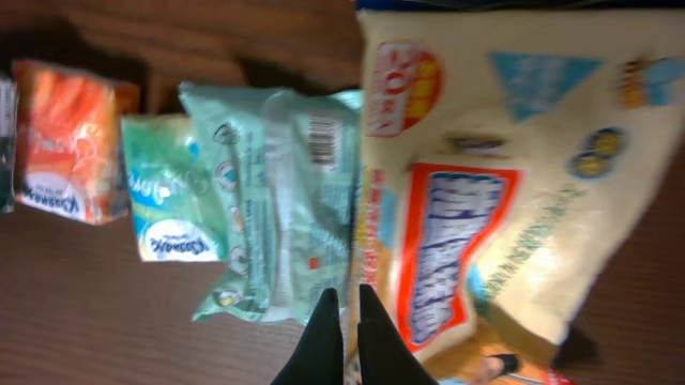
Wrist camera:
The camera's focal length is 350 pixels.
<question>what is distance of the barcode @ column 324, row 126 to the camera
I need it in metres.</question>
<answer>Approx. 0.159 metres.</answer>
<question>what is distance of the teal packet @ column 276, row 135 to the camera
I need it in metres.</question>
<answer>Approx. 0.145 metres.</answer>
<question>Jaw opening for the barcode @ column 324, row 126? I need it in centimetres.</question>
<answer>Approx. 1.4 centimetres.</answer>
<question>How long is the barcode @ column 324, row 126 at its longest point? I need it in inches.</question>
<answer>Approx. 0.9 inches.</answer>
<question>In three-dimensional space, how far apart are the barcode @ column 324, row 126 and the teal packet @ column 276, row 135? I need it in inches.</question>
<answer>Approx. 1.0 inches.</answer>
